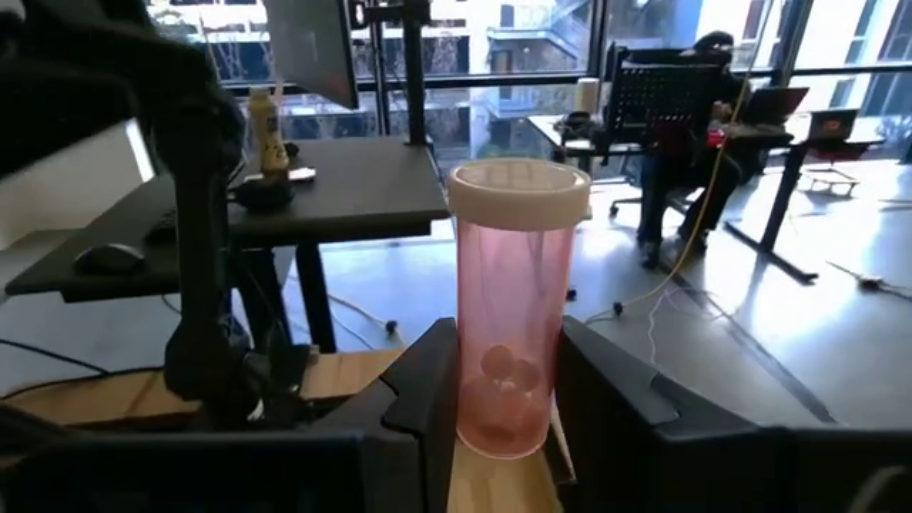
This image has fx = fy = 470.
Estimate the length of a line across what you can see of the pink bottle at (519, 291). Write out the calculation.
Real span ≈ 6.5 cm
Edge pixels: (519, 158), (519, 456)
Apparent span = 456 − 158 = 298 px
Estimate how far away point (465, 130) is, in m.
3.638
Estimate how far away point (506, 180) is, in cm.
9.0
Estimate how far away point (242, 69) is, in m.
3.114
